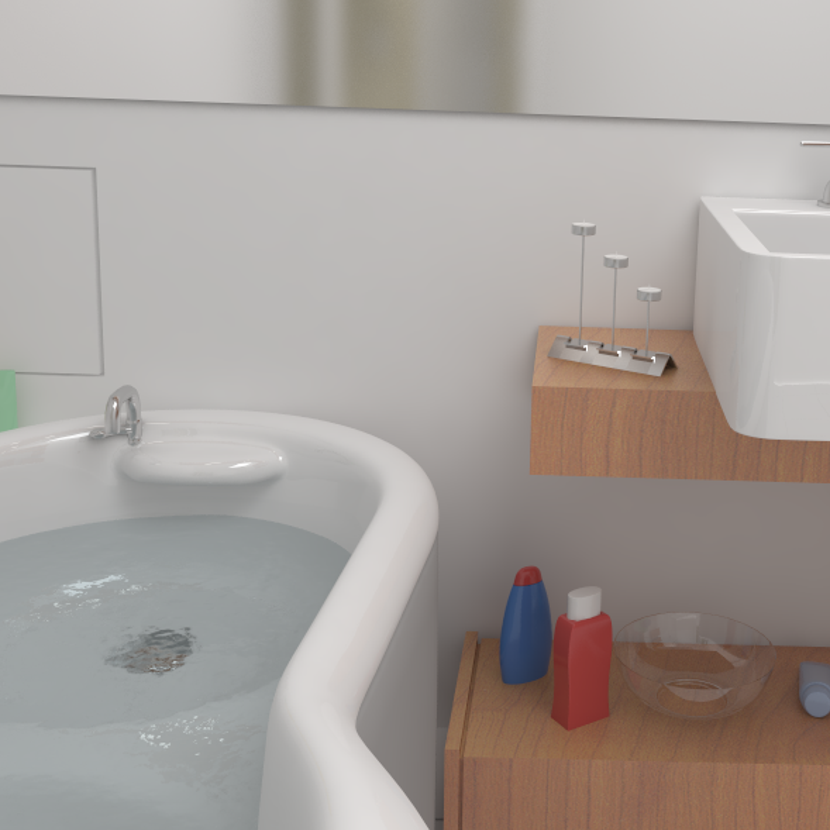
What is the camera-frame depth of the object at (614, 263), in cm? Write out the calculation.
Edges: (592, 223), (566, 361)
Real size across the line of sight ≈ 19.8 cm
Size in pixels = sqrt((592 - 566)^2 + (361 - 223)^2) = 140 px
Focal length ≈ 1250 px
Depth = focal length * real size / size in pixels = 1250 * 19.8 / 140 = 176.8 cm
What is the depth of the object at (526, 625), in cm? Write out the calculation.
Edges: (526, 567), (525, 683)
Real size across the line of sight ≈ 18.2 cm
Size in pixels = sqrt((526 - 525)^2 + (683 - 567)^2) = 116 px
Depth = focal length * real size / size in pixels = 1250 * 18.2 / 116 = 196.1 cm
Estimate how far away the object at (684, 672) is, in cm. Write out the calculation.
Edges: (613, 652), (774, 652)
Real size across the line of sight ≈ 24.4 cm
Size in pixels = 774 - 613 = 161 px
Depth = focal length * real size / size in pixels = 1250 * 24.4 / 161 = 189.4 cm
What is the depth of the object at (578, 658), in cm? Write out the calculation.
Edges: (585, 586), (578, 727)
Real size across the line of sight ≈ 20.7 cm
Size in pixels = sqrt((585 - 578)^2 + (727 - 586)^2) = 141 px
Depth = focal length * real size / size in pixels = 1250 * 20.7 / 141 = 183.5 cm
